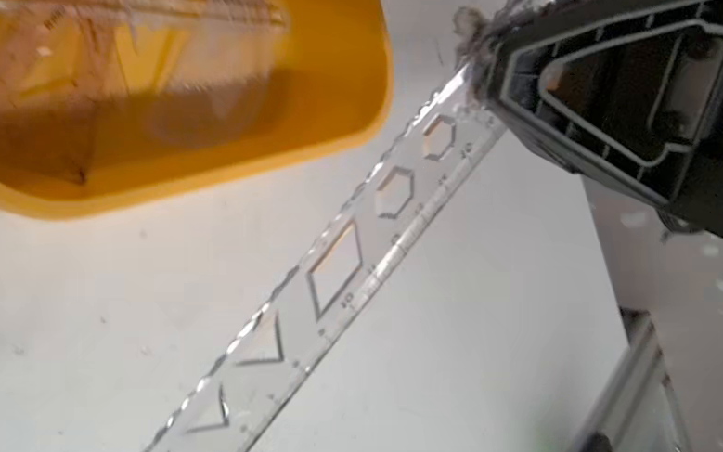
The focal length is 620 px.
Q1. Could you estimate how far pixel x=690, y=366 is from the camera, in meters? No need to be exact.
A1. 0.81 m

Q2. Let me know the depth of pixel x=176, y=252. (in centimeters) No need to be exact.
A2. 29 cm

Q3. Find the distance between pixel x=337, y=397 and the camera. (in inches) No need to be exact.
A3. 14 in

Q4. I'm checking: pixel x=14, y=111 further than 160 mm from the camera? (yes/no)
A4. yes

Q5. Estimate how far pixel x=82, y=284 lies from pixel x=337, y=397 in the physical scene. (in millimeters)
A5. 168 mm

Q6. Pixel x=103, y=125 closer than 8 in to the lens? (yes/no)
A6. no

